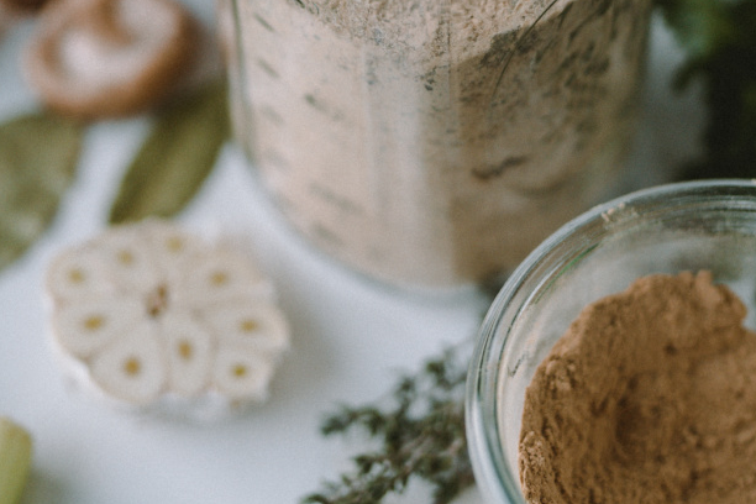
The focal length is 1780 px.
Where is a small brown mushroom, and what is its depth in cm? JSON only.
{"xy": [109, 46], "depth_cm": 46.5}
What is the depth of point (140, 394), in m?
0.401
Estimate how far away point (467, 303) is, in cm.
43.1
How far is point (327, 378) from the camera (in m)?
0.423
